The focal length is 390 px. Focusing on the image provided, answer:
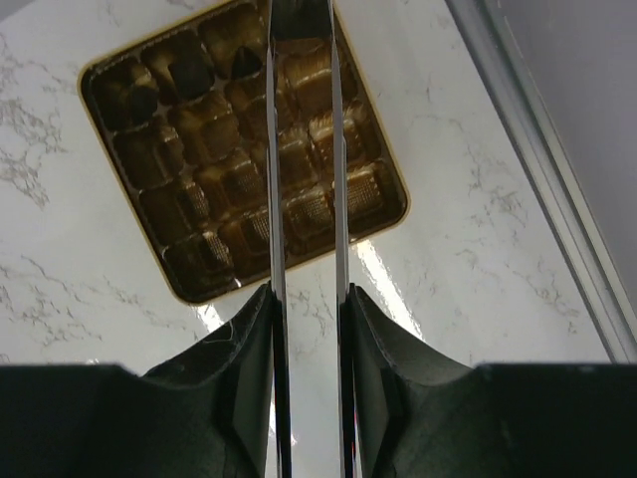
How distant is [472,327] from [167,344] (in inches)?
10.51

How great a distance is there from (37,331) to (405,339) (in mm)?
370

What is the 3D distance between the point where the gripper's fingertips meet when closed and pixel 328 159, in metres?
0.178

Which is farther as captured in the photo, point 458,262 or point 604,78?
point 458,262

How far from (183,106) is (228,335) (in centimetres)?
21.4

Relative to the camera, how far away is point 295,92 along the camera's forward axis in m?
0.296

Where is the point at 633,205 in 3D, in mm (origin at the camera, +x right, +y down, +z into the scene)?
(244, -26, 296)

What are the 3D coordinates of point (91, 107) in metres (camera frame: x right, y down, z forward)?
(-0.152, -0.089, 0.259)

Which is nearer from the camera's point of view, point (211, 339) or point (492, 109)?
point (211, 339)

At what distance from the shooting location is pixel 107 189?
323 millimetres

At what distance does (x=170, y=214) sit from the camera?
0.294m

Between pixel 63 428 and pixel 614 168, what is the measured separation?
0.368 m

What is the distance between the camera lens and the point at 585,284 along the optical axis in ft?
1.085

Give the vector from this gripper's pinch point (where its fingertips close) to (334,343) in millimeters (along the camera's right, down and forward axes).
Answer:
(18, 69, 191)

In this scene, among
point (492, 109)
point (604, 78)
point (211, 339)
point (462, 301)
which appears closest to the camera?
point (211, 339)

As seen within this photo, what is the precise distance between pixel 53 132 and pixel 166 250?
5.94 inches

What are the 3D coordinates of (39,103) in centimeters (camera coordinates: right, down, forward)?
(-22.6, -11.1, 31.3)

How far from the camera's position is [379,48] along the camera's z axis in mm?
306

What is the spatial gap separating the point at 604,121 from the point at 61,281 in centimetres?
45.0

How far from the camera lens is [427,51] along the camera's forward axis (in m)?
0.306

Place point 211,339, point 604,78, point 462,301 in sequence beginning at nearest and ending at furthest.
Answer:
point 211,339
point 604,78
point 462,301

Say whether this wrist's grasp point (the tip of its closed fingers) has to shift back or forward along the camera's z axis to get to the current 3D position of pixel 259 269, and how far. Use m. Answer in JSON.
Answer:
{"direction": "forward", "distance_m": 0.132}

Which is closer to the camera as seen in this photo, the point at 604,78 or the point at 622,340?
the point at 604,78

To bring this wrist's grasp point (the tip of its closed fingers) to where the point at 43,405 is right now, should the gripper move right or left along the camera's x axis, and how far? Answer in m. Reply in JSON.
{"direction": "left", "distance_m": 0.021}

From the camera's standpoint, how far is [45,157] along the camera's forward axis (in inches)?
12.58

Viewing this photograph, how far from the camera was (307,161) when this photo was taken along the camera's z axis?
0.307m

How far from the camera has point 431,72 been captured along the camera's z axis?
0.308 m
